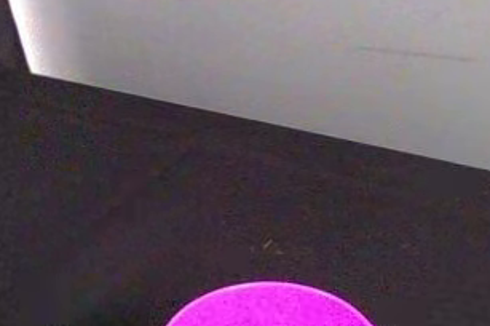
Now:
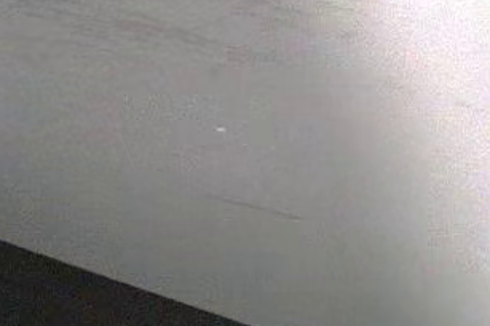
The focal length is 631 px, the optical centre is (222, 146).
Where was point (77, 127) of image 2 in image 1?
out of view
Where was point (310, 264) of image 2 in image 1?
[487, 109]
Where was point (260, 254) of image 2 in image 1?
[428, 104]
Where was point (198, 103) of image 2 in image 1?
out of view
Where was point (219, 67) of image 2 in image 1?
out of view
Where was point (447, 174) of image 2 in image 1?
out of view
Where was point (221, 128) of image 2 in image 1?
out of view
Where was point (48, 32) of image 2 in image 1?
out of view
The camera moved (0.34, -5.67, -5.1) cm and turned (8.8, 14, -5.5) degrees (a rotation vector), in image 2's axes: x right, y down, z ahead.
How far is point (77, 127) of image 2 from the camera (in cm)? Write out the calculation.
In image 1: out of view, so can't triangulate
Depth by eye ~ 83.5 cm
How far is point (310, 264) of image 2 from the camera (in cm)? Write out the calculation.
In image 1: (487, 109)
Lens distortion: small
With the camera's turn undone = (487, 109) rotated by (-8.8, -14, 5.5) degrees = (318, 223)
Parallax in y = 223 - 264 = -41 px
Pixels from centre = 223 - 146 = 77 px
Depth = (focal length * move down - pixels from centre * move ahead) / parallax = (631 * (-5.67) - 77 * (-5.1)) / (-41) = (-3577.77 - (-392.7)) / (-41) = -3185.07 / (-41) = 77.7 cm
